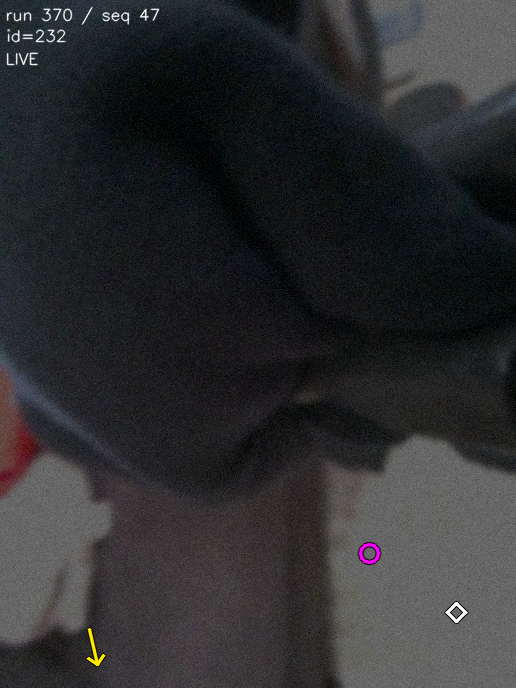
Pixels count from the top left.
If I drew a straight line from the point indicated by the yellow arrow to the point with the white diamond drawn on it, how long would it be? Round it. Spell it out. fifty-four centimetres
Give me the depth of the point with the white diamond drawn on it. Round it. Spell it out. seventy centimetres
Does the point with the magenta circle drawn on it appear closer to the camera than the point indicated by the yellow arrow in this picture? no
